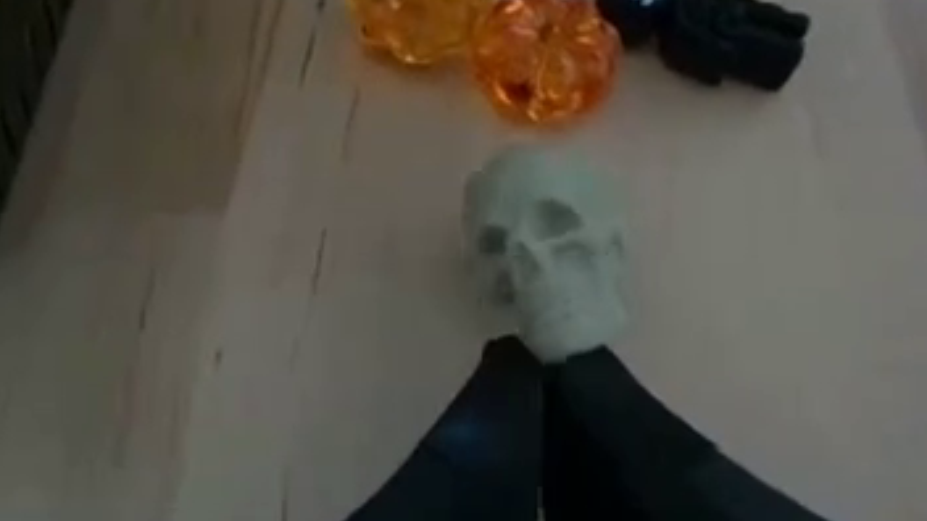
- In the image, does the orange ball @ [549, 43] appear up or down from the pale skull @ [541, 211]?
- Up
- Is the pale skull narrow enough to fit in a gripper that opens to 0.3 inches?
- No
